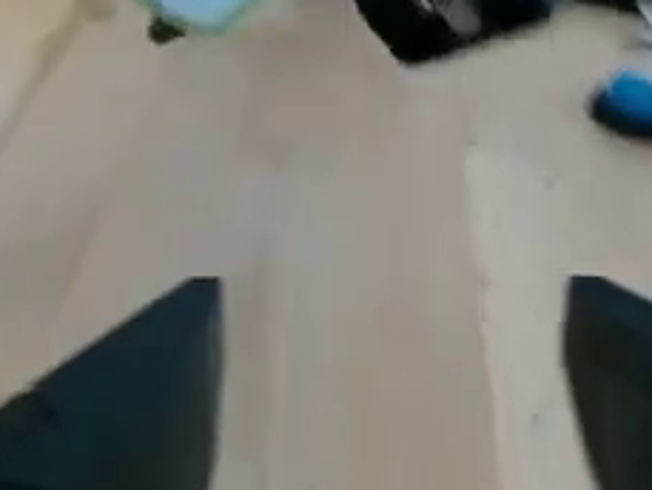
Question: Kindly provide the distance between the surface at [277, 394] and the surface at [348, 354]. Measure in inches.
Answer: 1.2

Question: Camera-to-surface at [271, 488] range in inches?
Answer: 10.2

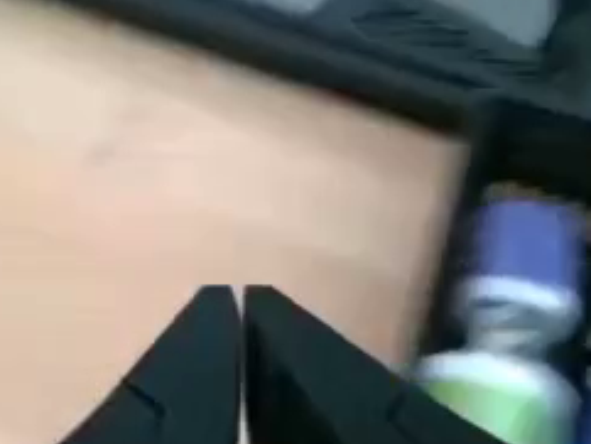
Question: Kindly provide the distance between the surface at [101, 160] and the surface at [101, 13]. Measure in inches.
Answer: 2.8

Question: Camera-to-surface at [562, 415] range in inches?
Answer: 8.4

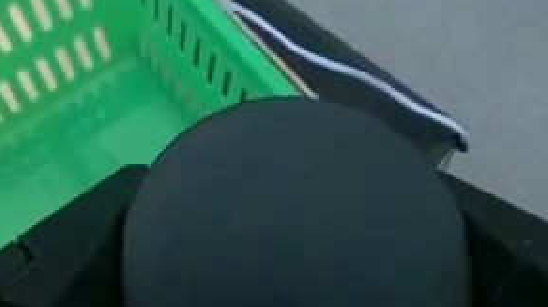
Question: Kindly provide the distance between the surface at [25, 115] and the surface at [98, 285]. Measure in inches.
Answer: 5.3

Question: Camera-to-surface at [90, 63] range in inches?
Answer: 7.7

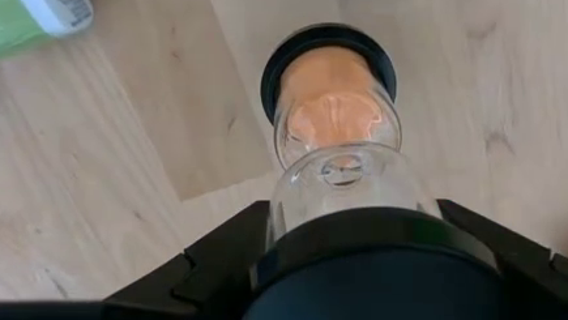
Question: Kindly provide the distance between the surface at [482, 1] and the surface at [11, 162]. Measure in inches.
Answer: 8.4

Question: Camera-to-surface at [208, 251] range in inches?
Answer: 3.0

